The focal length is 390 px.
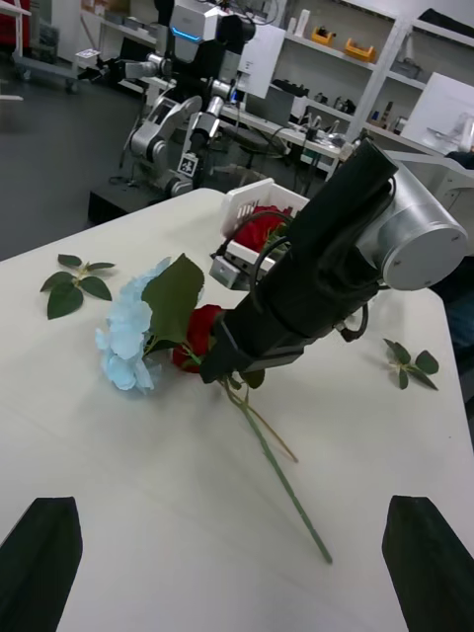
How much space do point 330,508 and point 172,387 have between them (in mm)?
220

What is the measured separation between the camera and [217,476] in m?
0.393

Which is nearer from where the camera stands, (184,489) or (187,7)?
(184,489)

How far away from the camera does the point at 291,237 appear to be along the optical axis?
330 mm

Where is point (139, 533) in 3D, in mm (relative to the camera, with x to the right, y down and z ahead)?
(-81, 185, 326)

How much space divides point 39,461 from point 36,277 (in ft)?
0.987

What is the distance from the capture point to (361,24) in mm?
4638

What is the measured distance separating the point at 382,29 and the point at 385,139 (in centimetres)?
123.4

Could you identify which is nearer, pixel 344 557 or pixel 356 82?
pixel 344 557

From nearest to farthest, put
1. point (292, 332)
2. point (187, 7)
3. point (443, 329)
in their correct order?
point (292, 332) < point (443, 329) < point (187, 7)

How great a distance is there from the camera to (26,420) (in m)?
0.377

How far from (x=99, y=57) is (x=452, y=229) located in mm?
2113

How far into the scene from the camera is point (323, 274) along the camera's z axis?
1.050ft

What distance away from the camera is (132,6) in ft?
18.722

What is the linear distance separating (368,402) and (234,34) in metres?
1.982

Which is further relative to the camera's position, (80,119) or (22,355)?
(80,119)

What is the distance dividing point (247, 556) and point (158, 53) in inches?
97.66

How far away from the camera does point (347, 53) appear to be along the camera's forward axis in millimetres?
4694

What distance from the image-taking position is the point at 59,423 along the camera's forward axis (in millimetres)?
385

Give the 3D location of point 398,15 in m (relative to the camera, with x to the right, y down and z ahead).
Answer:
(1.904, -3.511, 4.459)

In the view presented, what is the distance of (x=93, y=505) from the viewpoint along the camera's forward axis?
0.334m

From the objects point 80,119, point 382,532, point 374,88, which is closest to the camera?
point 382,532

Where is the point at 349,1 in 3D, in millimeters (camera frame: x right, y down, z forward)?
(1344, -3714, 4508)
